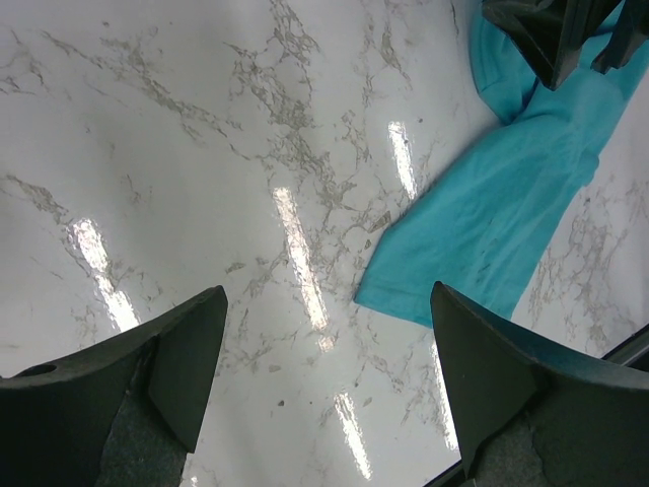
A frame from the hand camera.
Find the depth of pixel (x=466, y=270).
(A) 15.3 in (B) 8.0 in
(A)
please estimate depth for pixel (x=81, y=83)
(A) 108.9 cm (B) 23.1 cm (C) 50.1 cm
(B)
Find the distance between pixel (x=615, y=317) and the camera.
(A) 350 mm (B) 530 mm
(B)
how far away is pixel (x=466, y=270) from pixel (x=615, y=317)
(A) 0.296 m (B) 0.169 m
(A)
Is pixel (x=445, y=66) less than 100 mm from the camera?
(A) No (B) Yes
(A)
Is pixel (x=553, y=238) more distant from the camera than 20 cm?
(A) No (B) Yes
(B)
